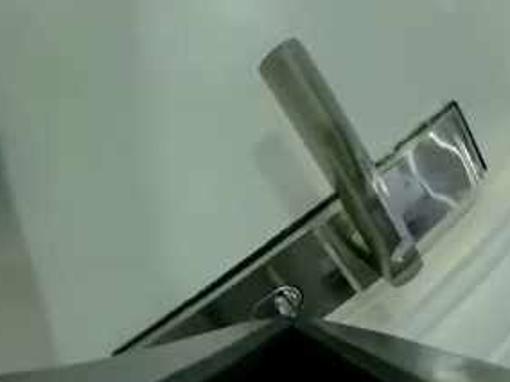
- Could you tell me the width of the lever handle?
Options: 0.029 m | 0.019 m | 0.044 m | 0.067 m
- 0.019 m
